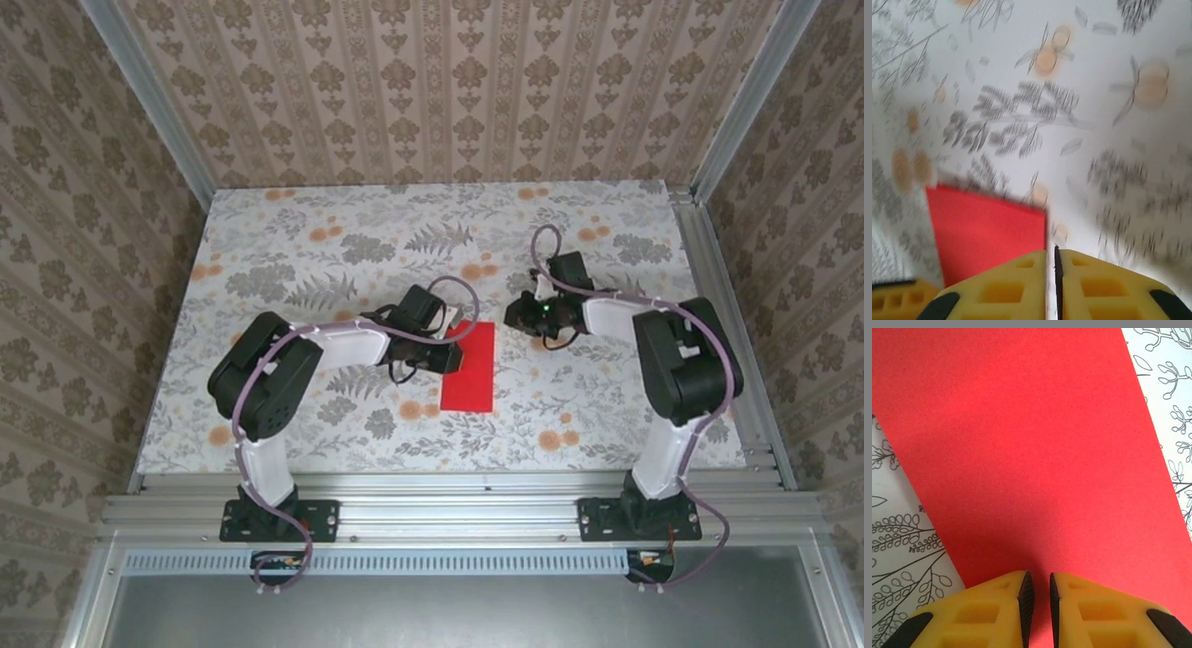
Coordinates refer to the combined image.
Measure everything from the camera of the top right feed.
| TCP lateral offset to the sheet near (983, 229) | 4.0 cm to the left. |
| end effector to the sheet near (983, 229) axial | 5.4 cm. |
